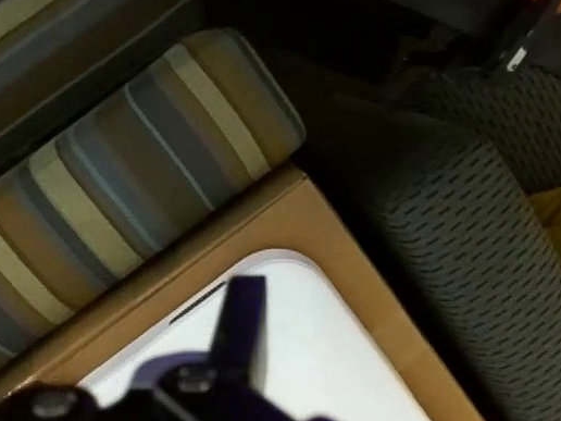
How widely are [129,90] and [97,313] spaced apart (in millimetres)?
190

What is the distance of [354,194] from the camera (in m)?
0.770

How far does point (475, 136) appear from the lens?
0.732 metres

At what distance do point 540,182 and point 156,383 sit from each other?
84.4 cm

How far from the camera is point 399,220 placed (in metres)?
0.717

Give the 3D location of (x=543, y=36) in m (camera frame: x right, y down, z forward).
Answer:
(0.192, -0.127, 0.571)

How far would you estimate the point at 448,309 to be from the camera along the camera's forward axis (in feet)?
2.409

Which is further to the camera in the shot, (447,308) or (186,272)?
(447,308)

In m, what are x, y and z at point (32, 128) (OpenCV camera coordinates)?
(-0.249, -0.082, 0.829)

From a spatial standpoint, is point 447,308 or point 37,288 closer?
point 37,288

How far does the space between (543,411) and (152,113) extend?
464 mm

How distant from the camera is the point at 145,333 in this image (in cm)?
66.2

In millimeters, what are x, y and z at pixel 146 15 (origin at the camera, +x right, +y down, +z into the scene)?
(-134, -197, 824)

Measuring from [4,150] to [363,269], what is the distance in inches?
15.52

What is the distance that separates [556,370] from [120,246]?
16.79 inches

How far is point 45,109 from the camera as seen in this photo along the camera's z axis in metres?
0.826

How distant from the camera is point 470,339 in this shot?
742 mm

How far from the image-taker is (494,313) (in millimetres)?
733

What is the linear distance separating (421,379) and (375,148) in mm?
252

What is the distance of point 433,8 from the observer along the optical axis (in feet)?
1.811
